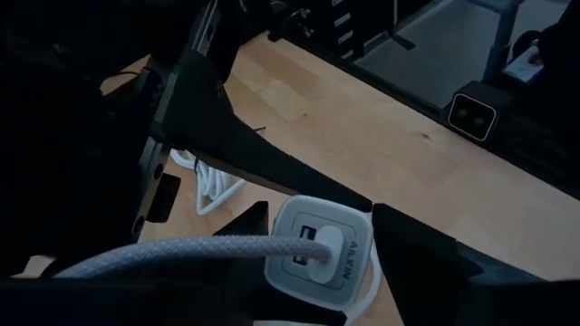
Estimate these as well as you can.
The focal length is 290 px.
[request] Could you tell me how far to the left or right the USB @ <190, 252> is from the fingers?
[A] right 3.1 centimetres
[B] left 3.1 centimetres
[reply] B
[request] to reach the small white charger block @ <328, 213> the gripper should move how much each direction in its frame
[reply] Right 0.1 centimetres, up 1.2 centimetres and back 1.9 centimetres.
